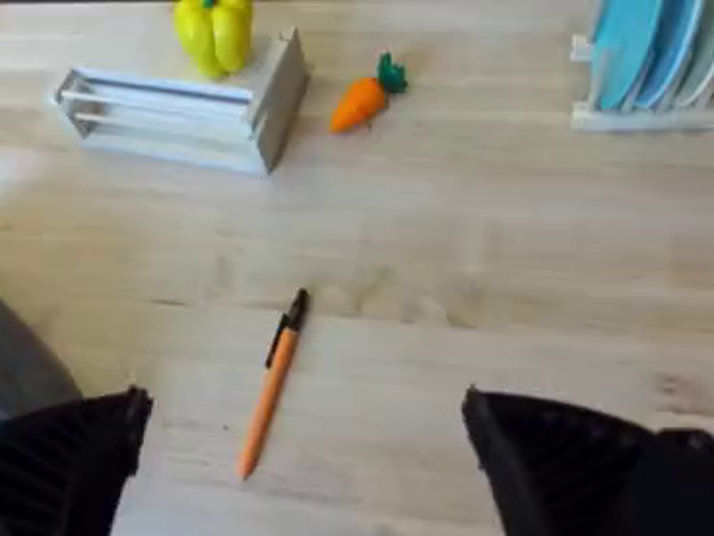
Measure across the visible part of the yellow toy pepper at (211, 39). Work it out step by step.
Actual size ≈ 5.1 cm
Endpoints: (181, 39), (249, 39)
Apparent size = 249 - 181 = 68 px
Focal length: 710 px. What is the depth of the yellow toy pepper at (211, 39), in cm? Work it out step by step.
Depth = focal length * actual size / apparent size = 710 * 5.1 / 68 = 53.2 cm
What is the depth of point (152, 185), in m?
0.61
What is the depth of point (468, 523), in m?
0.46
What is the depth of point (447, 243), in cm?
53.7
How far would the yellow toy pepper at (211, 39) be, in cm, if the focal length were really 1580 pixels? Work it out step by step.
Depth = focal length * actual size / apparent size = 1580 * 5.1 / 68 = 118.5 cm
